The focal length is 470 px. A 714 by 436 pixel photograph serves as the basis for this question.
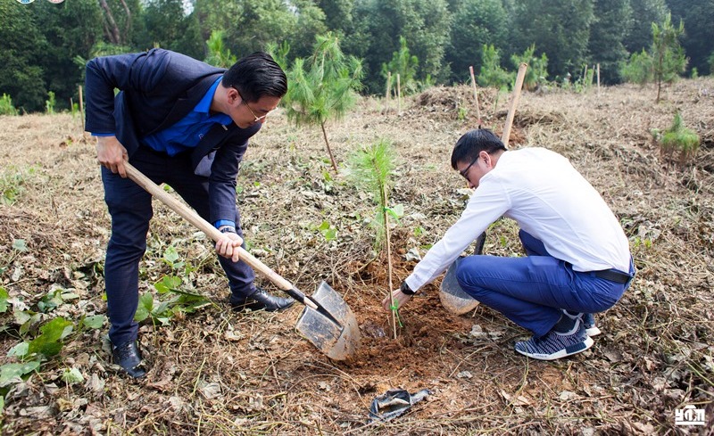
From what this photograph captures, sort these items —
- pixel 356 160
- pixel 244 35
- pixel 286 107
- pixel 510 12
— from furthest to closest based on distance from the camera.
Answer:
1. pixel 510 12
2. pixel 244 35
3. pixel 286 107
4. pixel 356 160

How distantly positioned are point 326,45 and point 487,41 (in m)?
28.4

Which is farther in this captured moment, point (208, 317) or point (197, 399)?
point (208, 317)

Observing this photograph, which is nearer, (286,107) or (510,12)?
(286,107)

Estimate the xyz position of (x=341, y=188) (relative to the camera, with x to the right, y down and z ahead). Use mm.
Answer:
(-163, -308, 4887)

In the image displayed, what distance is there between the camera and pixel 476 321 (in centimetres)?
278

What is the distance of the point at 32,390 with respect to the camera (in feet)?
6.72

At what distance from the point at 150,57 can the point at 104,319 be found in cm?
142

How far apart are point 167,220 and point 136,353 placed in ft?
6.51

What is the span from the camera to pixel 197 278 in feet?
10.6

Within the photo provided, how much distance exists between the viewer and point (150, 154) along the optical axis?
237 cm

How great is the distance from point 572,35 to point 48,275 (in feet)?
106

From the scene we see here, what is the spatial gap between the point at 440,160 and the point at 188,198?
4.08 metres

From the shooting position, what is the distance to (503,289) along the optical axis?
2.35 m

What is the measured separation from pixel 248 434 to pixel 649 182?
5356 mm

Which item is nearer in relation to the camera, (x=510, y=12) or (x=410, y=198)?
(x=410, y=198)

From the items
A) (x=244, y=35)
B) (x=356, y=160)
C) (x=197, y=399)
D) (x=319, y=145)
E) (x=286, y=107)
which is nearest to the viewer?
(x=197, y=399)

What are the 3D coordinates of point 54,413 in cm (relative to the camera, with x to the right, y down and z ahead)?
(-130, 84, 201)

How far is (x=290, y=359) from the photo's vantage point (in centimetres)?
251

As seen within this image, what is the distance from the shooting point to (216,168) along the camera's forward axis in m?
2.51

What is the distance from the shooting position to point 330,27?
90.5 ft

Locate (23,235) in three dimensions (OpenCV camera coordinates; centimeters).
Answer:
(-246, 13, 345)

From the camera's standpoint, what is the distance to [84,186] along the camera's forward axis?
217 inches
